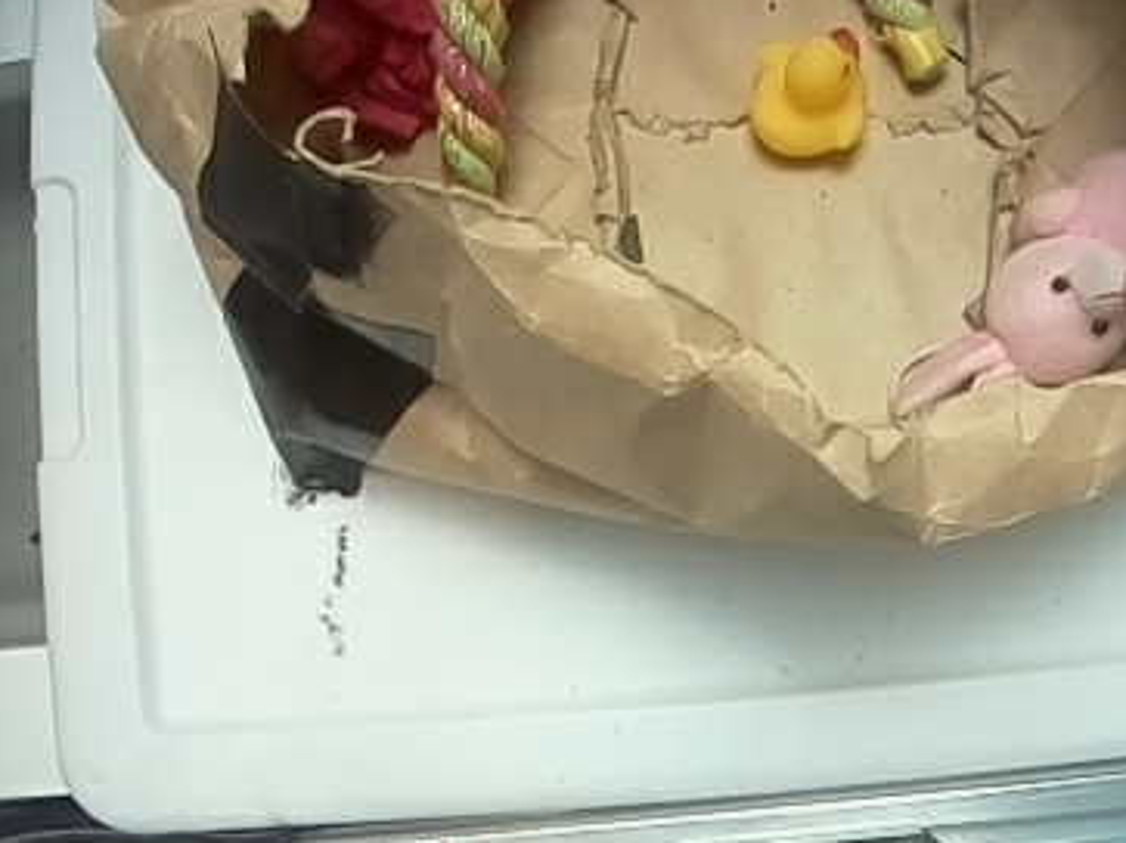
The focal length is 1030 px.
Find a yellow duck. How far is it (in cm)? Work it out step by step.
Position in the image: (811, 100)
Edge pixels: (751, 110), (866, 83)
Size in the image = sqrt((866 - 751)^2 + (110 - 83)^2) = 118 px
True size ≈ 3.3 cm
Depth = focal length * true size / size in the image = 1030 * 3.3 / 118 = 28.8 cm
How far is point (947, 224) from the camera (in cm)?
29.1
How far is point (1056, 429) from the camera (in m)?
0.19
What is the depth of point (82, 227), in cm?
30.1
